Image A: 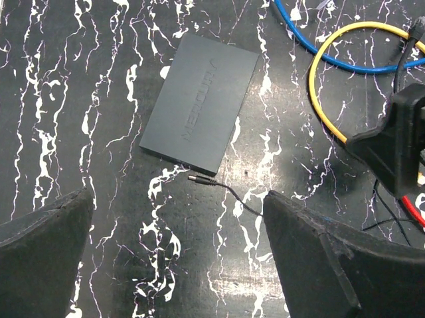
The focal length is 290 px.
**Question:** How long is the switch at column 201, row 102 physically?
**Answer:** My estimate is 15.9cm.

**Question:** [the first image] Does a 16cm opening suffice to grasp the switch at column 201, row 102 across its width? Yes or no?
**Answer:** yes

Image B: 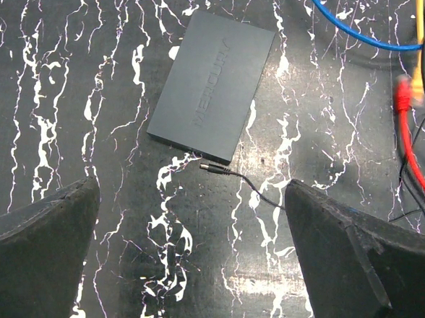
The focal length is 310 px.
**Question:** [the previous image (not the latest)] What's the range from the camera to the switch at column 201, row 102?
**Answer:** It's about 34.7cm away.

